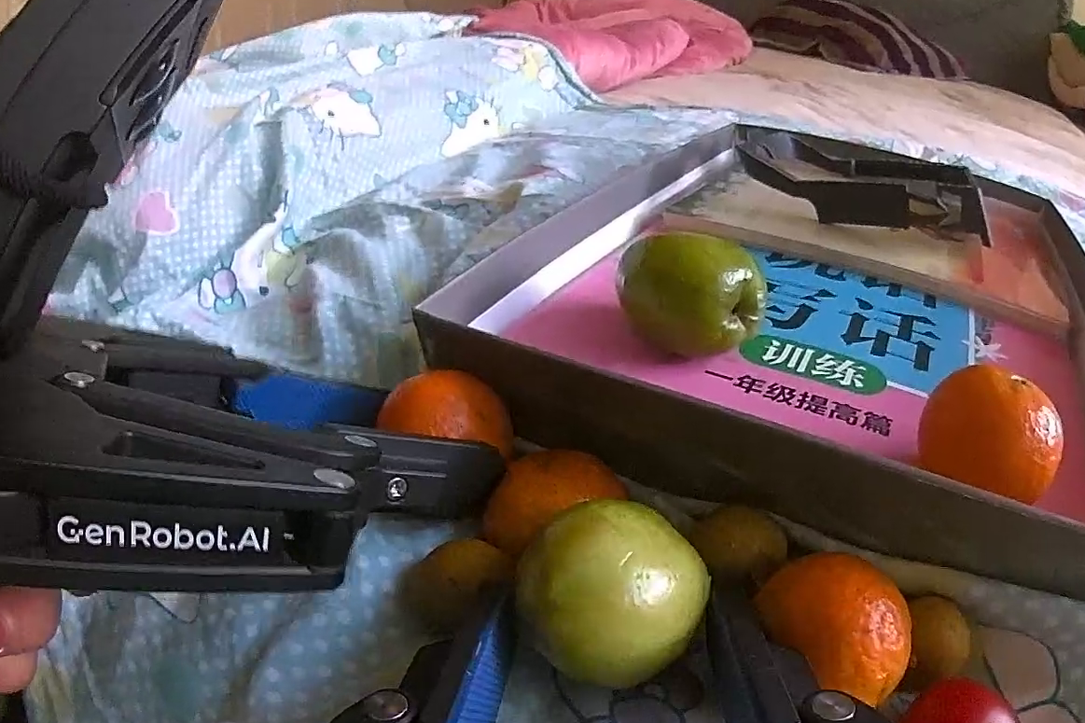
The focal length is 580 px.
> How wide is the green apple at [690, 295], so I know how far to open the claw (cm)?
The green apple at [690, 295] is roughly 4.8 cm across.
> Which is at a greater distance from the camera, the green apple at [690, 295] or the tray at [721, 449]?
As for the green apple at [690, 295] and the tray at [721, 449], the farther away is the green apple.
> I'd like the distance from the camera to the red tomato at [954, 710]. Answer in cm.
In camera coordinates, the red tomato at [954, 710] has a depth of 9.4 cm.
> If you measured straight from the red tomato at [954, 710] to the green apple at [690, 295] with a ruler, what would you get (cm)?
The red tomato at [954, 710] and the green apple at [690, 295] are 13.6 cm apart.
